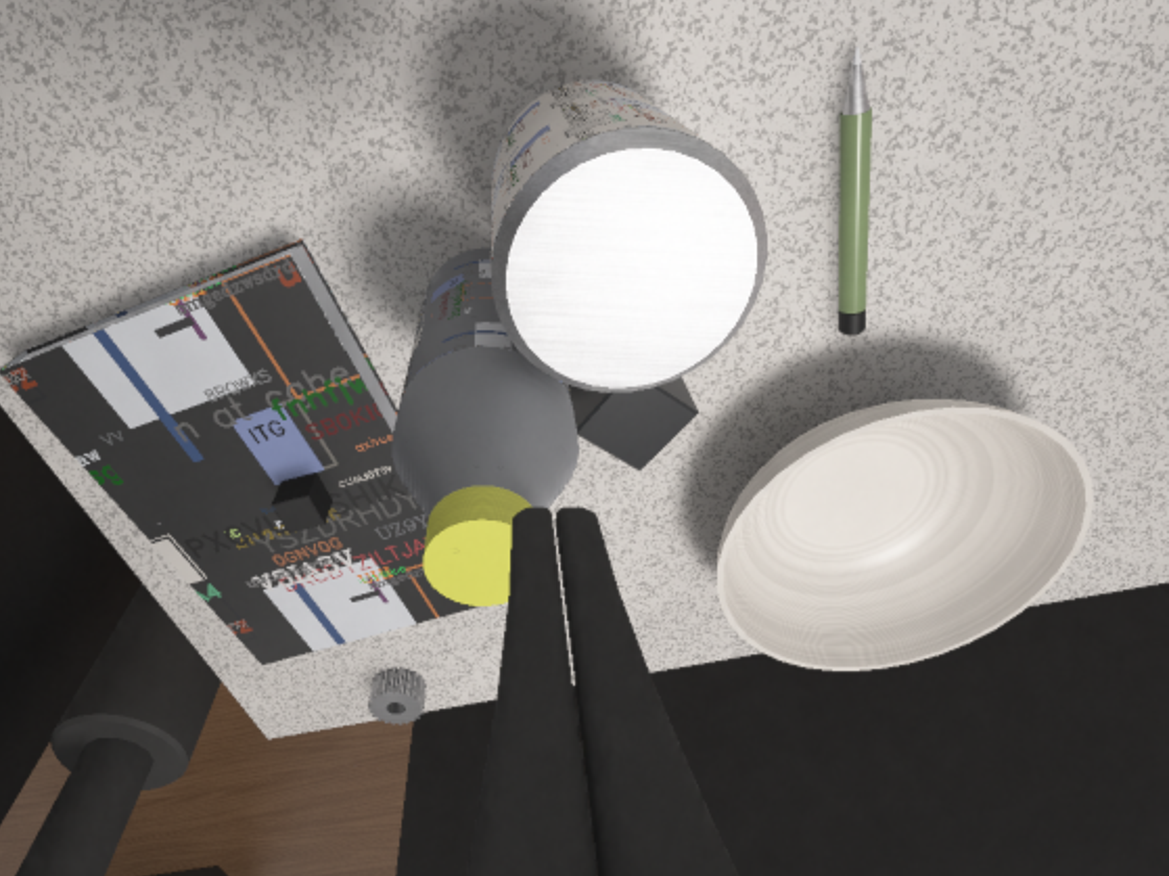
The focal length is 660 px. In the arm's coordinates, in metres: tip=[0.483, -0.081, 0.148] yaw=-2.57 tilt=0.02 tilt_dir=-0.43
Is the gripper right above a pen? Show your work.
Pen: at (854, 201)
Where the gripper would land: (531, 322)
Error right in the image ≈ 0.133 m
Error up in the image ≈ 0.005 m
Image right, in the arm's axes = (cos(yaw), sin(yaw)) = (cos(-2.57), sin(-2.57)) = (-0.841, -0.541)
Image up, in the arm's axes = (-sin(yaw), cos(yaw)) = (0.541, -0.841)
Move = error right · image right + error up · image up = 0.133 · (-0.841, -0.541) + 0.005 · (0.541, -0.841) = (-0.109, -0.076) m
Goal = tip + move = (0.483, -0.081) + (-0.109, -0.076) = (0.374, -0.157) m
Length of the move = √((-0.109)² + (-0.076)²) = 0.133 m
Lined up (within 0.02 m)? 0.133 ≥ 0.02, so no
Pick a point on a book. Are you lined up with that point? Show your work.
Book: at (228, 440)
Where the gripper would land: (531, 322)
Error right in the image ≈ -0.136 m
Error up in the image ≈ -0.099 m
Image right, in the arm's axes = (cos(yaw), sin(yaw)) = (cos(-2.57), sin(-2.57)) = (-0.841, -0.541)
Image up, in the arm's axes = (-sin(yaw), cos(yaw)) = (0.541, -0.841)
Move = error right · image right + error up · image up = -0.136 · (-0.841, -0.541) + (-0.099) · (0.541, -0.841) = (0.061, 0.157) m
Goal = tip + move = (0.483, -0.081) + (0.061, 0.157) = (0.544, 0.076) m
Length of the move = √(0.061² + 0.157²) = 0.168 m
Lined up (within 0.02 m)? 0.168 ≥ 0.02, so no
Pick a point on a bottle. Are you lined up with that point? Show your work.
Bottle: at (477, 433)
Where the gripper would land: (531, 322)
Error right in the image ≈ -0.015 m
Error up in the image ≈ -0.025 m
Image right, in the arm's axes = (cos(yaw), sin(yaw)) = (cos(-2.57), sin(-2.57)) = (-0.841, -0.541)
Image up, in the arm's axes = (-sin(yaw), cos(yaw)) = (0.541, -0.841)
Move = error right · image right + error up · image up = -0.015 · (-0.841, -0.541) + (-0.025) · (0.541, -0.841) = (-0.001, 0.029) m
Goal = tip + move = (0.483, -0.081) + (-0.001, 0.029) = (0.482, -0.052) m
Length of the move = √((-0.001)² + 0.029²) = 0.029 m
Lined up (within 0.02 m)? 0.029 ≥ 0.02, so no
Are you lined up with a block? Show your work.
Block: at (632, 419)
Where the gripper would land: (531, 322)
Error right in the image ≈ 0.048 m
Error up in the image ≈ -0.079 m
Image right, in the arm's axes = (cos(yaw), sin(yaw)) = (cos(-2.57), sin(-2.57)) = (-0.841, -0.541)
Image up, in the arm's axes = (-sin(yaw), cos(yaw)) = (0.541, -0.841)
Move = error right · image right + error up · image up = 0.048 · (-0.841, -0.541) + (-0.079) · (0.541, -0.841) = (-0.083, 0.040) m
Goal = tip + move = (0.483, -0.081) + (-0.083, 0.040) = (0.400, -0.041) m
Length of the move = √((-0.083)² + 0.040²) = 0.092 m
Lined up (within 0.02 m)? 0.092 ≥ 0.02, so no
